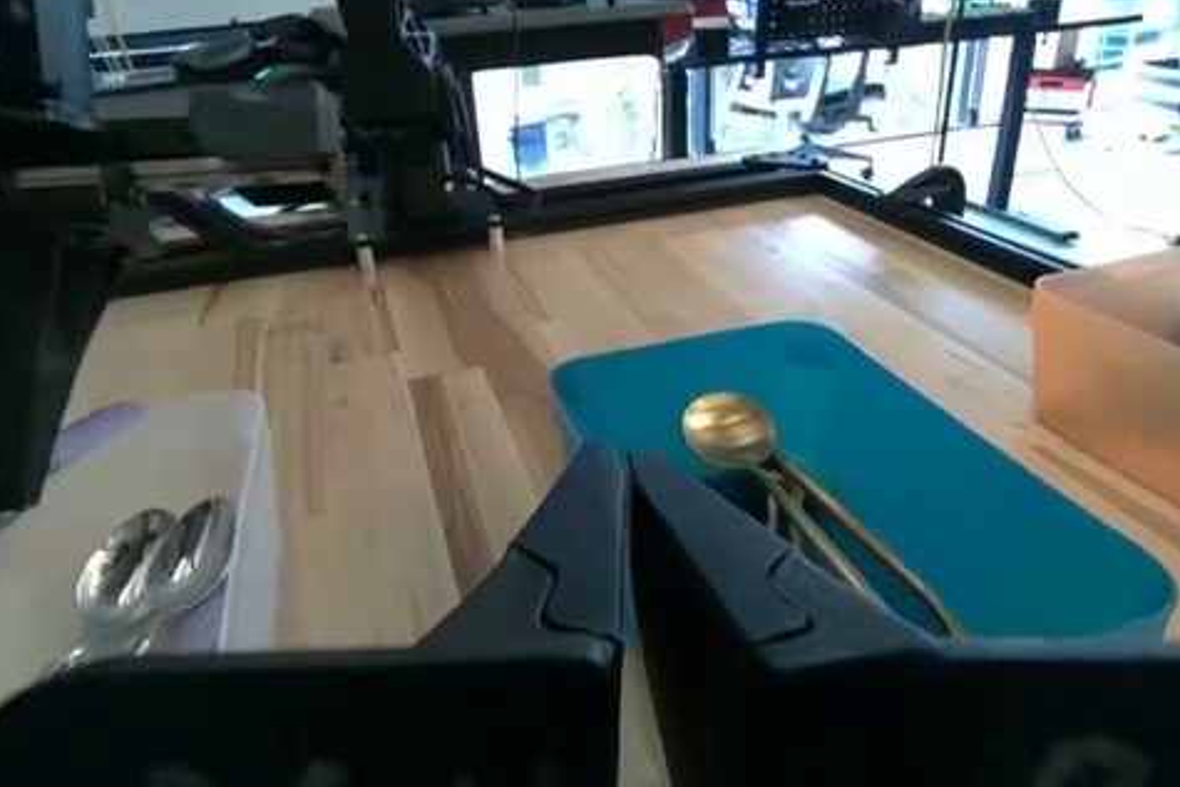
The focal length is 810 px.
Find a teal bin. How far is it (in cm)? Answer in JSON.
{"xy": [1034, 574], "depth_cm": 24.5}
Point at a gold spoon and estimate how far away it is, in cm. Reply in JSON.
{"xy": [731, 435], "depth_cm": 33.0}
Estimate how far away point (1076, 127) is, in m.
4.059
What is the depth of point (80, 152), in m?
0.194
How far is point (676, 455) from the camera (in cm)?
34.6
